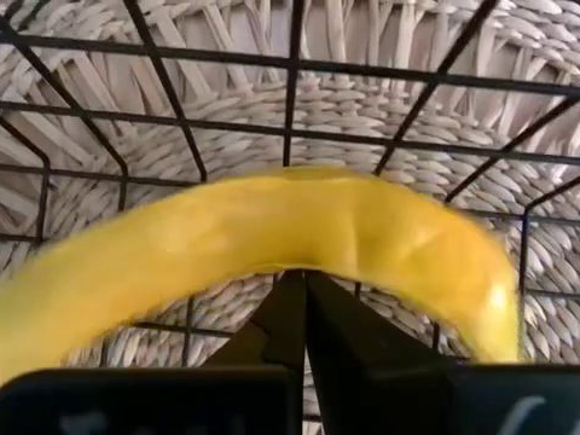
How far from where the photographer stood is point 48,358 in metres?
0.117

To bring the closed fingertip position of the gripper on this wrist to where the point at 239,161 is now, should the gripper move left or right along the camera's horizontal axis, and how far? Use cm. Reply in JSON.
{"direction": "left", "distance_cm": 2.3}

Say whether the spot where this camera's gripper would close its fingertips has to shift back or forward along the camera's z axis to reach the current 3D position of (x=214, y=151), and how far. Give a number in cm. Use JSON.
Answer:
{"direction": "forward", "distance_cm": 2.8}

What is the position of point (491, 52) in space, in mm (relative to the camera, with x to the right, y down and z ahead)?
(72, -59, 144)

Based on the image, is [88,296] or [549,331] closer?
[88,296]

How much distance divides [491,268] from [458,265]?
1.1 centimetres

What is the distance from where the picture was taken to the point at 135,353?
0.134 meters

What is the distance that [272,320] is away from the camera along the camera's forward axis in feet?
0.242

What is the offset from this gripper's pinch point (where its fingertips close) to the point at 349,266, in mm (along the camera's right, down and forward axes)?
(12, -4, 7)

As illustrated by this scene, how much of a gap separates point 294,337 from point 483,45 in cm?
13.2

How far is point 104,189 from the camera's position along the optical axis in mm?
137

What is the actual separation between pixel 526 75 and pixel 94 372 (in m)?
0.163

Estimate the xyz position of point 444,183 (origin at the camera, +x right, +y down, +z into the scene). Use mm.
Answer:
(54, -12, 140)

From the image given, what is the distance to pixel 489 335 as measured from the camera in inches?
4.71

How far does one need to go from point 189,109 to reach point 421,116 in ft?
0.270

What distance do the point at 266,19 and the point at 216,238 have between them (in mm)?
83

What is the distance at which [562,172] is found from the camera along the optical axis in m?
0.142

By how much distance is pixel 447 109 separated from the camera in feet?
0.467

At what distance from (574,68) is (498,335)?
100 mm

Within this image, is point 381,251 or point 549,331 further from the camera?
point 549,331

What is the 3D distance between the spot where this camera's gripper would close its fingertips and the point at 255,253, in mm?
19

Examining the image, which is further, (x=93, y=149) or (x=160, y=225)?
(x=93, y=149)

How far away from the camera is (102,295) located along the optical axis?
0.114 m

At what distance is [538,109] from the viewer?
14.3cm

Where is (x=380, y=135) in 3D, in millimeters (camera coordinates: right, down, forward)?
(31, -29, 140)
